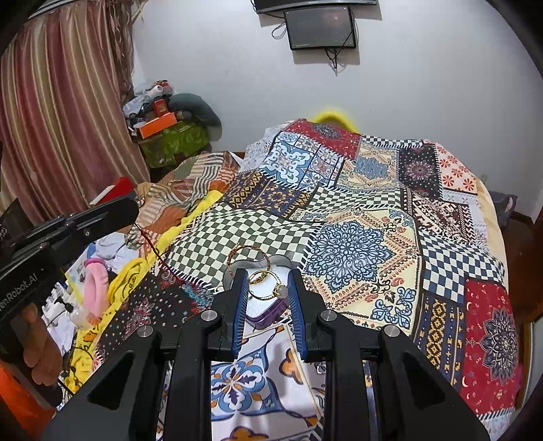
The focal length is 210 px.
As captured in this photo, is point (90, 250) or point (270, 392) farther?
point (90, 250)

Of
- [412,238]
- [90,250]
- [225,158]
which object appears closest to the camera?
[412,238]

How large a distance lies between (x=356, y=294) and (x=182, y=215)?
703 millimetres

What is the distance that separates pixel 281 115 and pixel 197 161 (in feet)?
2.271

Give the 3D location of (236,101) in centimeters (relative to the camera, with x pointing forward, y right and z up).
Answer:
(137.6, -21.1, 92.3)

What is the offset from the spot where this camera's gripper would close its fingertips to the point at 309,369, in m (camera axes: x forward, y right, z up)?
(0.038, 0.043, -0.106)

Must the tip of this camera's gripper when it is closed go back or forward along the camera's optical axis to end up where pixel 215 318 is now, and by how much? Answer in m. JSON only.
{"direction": "back", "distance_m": 0.053}

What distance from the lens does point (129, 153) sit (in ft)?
4.680

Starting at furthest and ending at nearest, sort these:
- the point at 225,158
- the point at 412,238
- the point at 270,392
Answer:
the point at 225,158
the point at 412,238
the point at 270,392

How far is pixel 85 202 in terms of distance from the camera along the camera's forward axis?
3.892ft

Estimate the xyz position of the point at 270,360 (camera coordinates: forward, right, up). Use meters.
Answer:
(0.184, 0.007, -0.141)

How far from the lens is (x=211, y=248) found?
353 millimetres

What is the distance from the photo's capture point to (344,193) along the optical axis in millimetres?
472

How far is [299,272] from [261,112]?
151.5 cm

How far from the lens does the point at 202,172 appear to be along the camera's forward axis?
1.027 metres

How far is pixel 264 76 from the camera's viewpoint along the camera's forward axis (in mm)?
1164

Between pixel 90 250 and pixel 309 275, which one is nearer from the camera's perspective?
pixel 309 275

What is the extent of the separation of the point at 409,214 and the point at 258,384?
1.190 feet

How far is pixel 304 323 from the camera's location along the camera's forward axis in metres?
0.076

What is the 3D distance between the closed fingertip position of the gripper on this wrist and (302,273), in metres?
0.176

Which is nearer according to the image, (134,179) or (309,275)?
(309,275)

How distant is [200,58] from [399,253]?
1758 millimetres

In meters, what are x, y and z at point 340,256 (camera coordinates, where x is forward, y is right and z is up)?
(0.285, 0.109, -0.047)

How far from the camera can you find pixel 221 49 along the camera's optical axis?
1.094 m

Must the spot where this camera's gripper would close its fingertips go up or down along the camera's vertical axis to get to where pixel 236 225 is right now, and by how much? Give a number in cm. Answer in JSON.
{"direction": "up", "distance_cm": 3.4}

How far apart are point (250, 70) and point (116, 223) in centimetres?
149.4

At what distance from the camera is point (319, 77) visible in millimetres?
1040
